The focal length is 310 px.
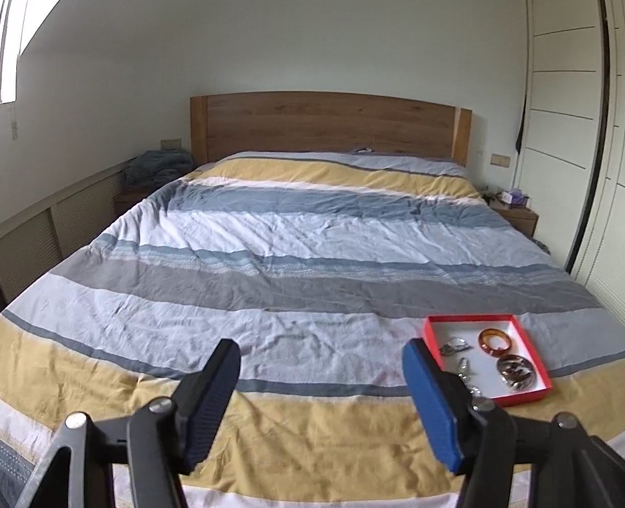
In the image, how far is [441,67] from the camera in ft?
5.46

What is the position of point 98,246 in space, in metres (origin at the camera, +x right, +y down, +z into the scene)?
(-0.671, -0.028, 0.810)

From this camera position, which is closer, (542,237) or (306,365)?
(306,365)

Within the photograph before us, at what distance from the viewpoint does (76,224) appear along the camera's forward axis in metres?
1.38

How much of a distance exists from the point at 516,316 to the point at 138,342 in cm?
81.1

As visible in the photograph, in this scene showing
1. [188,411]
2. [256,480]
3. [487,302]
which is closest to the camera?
[188,411]

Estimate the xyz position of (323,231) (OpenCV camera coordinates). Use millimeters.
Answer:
(36, -75, 1021)

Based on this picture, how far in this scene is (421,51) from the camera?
1632 mm

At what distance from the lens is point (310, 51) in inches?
66.03

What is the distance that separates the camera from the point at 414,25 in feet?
5.10

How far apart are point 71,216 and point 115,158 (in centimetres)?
52.5

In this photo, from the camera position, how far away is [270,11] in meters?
1.56

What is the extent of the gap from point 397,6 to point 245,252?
1898 millimetres

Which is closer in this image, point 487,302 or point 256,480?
point 256,480

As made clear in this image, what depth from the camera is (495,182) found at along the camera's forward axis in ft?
6.54

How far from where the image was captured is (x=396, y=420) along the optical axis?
0.40m

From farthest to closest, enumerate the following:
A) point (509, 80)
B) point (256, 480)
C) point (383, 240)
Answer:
1. point (509, 80)
2. point (383, 240)
3. point (256, 480)

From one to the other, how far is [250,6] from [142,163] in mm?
1266

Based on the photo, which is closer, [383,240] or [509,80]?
[383,240]

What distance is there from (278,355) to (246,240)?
494 millimetres

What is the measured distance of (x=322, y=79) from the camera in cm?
175.6

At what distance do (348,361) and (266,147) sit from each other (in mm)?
1689

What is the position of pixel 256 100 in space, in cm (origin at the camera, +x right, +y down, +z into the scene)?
(-35.9, -97.8, 178.7)
